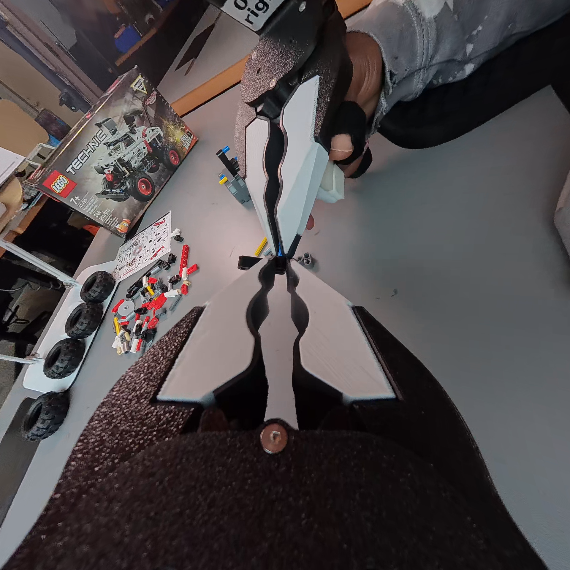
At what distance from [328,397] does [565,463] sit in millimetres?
145

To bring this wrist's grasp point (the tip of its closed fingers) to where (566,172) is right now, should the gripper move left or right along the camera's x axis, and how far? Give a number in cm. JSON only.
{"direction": "right", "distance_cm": 20.3}

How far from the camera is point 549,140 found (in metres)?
0.186

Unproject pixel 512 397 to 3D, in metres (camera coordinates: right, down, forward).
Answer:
(0.129, 0.064, 0.135)

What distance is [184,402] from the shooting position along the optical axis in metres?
0.063

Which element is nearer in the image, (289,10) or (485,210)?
(289,10)

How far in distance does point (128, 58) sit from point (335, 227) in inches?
132.49

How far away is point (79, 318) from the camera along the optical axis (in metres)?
0.369

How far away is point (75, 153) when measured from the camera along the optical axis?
15.02 inches

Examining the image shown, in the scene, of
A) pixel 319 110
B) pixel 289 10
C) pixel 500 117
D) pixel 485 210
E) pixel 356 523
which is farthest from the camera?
pixel 500 117

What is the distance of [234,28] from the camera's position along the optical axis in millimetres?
663

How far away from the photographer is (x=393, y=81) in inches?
7.74

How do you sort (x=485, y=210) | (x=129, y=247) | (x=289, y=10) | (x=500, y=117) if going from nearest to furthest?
(x=289, y=10) → (x=485, y=210) → (x=500, y=117) → (x=129, y=247)

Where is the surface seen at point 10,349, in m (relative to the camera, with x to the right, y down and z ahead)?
(-2.602, 0.609, 2.265)

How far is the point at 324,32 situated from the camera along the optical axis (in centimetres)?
13.7

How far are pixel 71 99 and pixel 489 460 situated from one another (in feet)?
2.961

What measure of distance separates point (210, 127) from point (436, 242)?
1.743 feet

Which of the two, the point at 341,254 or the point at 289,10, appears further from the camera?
the point at 341,254

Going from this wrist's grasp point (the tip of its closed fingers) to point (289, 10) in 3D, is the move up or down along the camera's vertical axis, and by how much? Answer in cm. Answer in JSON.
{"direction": "up", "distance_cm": 16.1}

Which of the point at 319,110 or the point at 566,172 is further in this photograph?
the point at 566,172

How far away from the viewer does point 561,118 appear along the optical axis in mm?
190

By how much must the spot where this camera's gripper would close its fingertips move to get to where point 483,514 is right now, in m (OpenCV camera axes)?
(0.037, 0.057, -0.108)

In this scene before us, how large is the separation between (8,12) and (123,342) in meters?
5.205

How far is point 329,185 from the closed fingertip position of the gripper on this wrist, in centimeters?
6.2

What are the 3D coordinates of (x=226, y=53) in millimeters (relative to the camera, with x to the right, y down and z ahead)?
(-143, -571, 590)

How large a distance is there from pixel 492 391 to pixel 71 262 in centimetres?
232.8

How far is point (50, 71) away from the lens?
0.516 metres
